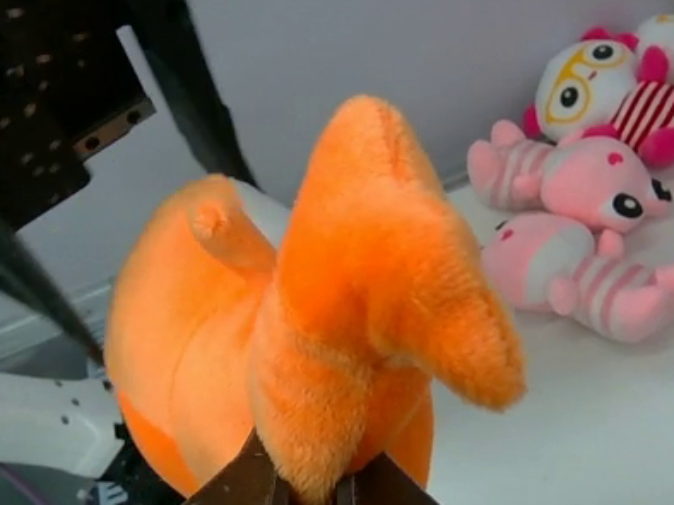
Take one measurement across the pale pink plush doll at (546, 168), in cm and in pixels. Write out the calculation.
Physical size ≈ 20.4 cm
Edge pixels: (469, 152), (672, 195)
Size in the image = sqrt((672 - 469)^2 + (195 - 152)^2) = 208 px
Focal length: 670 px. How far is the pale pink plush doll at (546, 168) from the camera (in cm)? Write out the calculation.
Distance from the camera = focal length * physical size / size in the image = 670 * 20.4 / 208 = 65.7 cm
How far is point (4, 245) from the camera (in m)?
0.208
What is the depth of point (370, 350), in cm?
9.6
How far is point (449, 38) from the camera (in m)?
0.716
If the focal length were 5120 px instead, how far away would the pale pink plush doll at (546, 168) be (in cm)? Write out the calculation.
Distance from the camera = focal length * physical size / size in the image = 5120 * 20.4 / 208 = 502.2 cm
